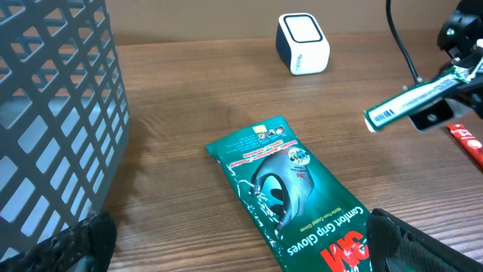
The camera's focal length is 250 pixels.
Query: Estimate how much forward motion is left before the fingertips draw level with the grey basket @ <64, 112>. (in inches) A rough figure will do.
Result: 4in.
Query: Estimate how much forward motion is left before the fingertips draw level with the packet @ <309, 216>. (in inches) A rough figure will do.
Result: 6in.
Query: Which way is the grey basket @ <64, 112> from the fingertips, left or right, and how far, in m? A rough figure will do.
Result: Left: 0.14m.
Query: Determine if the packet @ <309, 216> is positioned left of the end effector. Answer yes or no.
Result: No.
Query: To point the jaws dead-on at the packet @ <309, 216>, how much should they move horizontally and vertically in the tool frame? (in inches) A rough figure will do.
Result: Right: 3in, then down: 5in.
